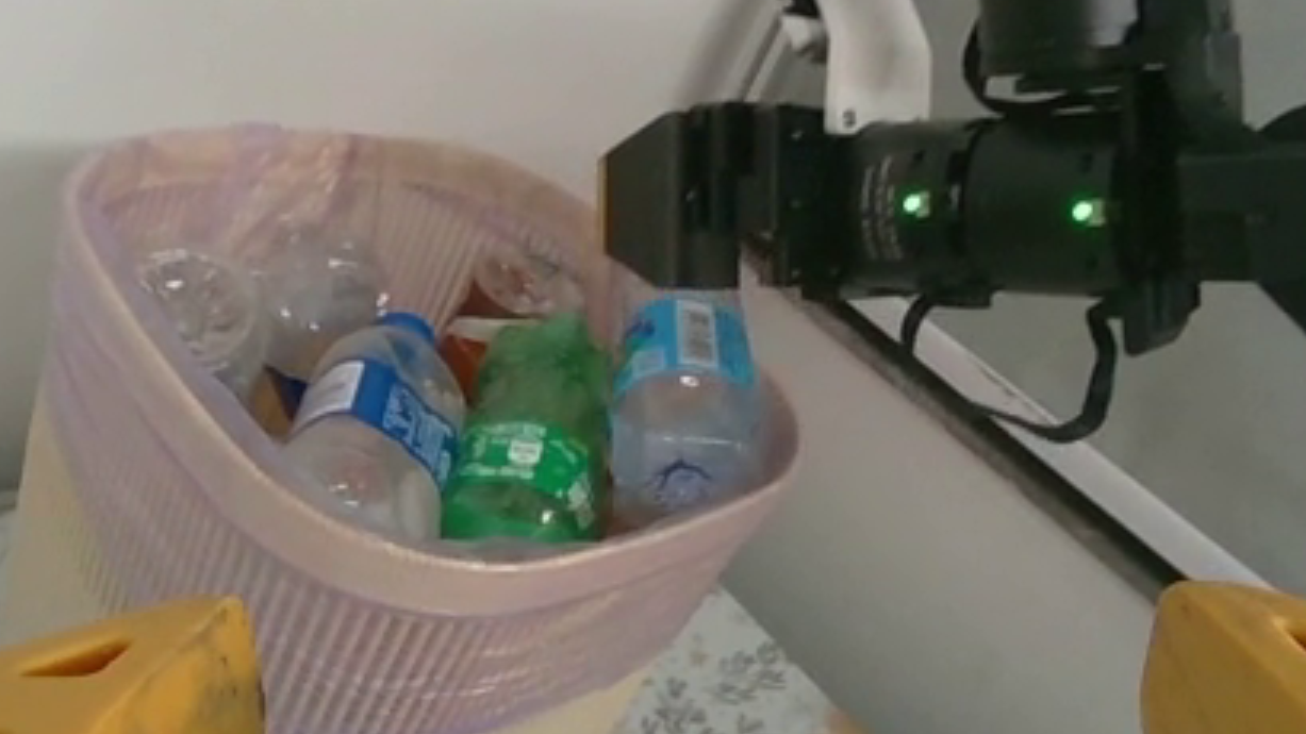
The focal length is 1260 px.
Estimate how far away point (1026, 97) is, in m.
0.388
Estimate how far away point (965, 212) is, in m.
0.377
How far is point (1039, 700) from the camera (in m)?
0.873
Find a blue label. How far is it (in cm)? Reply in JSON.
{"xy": [678, 330], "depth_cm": 45.8}
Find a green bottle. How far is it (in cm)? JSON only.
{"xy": [531, 457], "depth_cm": 44.4}
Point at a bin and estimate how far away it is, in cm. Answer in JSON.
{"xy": [445, 687], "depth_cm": 37.5}
